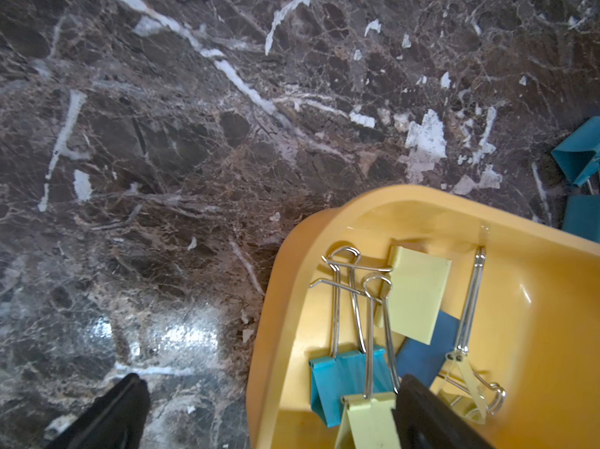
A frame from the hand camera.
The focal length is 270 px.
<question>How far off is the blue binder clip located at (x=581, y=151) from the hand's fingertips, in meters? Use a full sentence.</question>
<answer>The Euclidean distance from the gripper fingertips to the blue binder clip located at (x=581, y=151) is 0.289 m.</answer>
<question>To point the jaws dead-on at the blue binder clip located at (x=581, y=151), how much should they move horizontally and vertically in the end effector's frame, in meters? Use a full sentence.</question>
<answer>The gripper should go 0.241 m to the right and 0.046 m up.</answer>
